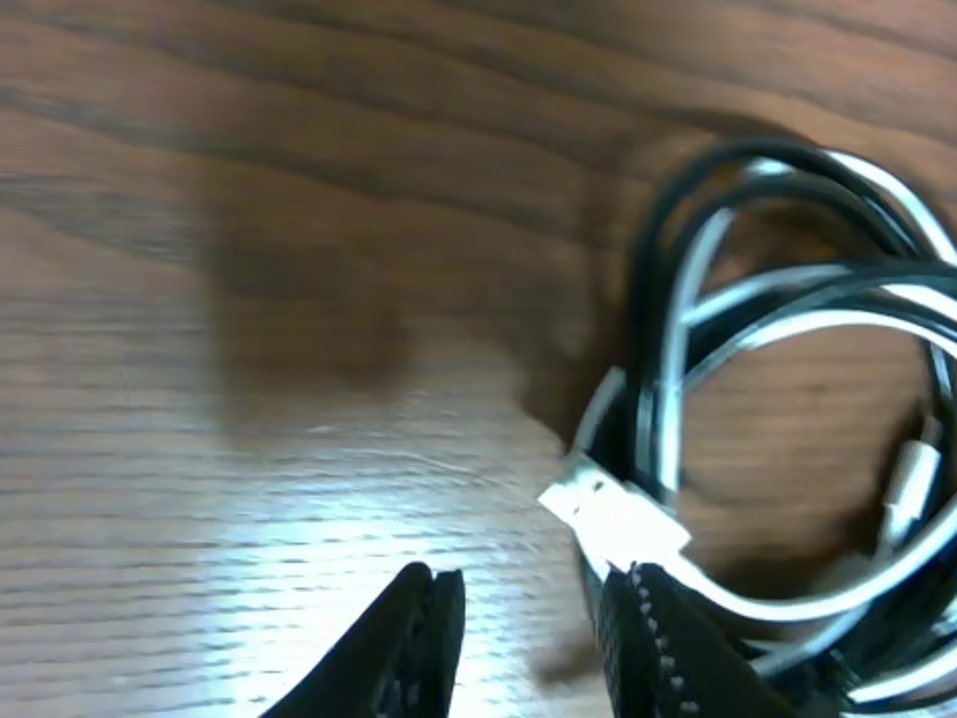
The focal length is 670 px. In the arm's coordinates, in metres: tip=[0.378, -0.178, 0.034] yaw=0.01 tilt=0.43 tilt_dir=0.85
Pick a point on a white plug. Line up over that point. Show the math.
White plug: pixel (613, 521)
Going straight down, the gripper lands at: (470, 504)
Offset right in the image: about 0.022 m
Offset up in the image: about 0.003 m
Image right, in the arm's axes = (cos(yaw), sin(yaw)) = (cos(0.01), sin(0.01)) = (1.000, 0.010)
Image up, in the arm's axes = (-sin(yaw), cos(yaw)) = (-0.010, 1.000)
Move = offset right * image right + offset up * image up = 0.022 * (1.000, 0.010) + 0.003 * (-0.010, 1.000) = (0.022, 0.003) m
Target = tip + move = (0.378, -0.178) + (0.022, 0.003) = (0.400, -0.175) m
Distance to move = sqrt(0.022^2 + 0.003^2) = 0.022 m
Lined up before moving (within 0.02 m)? 0.022 >= 0.02, so no
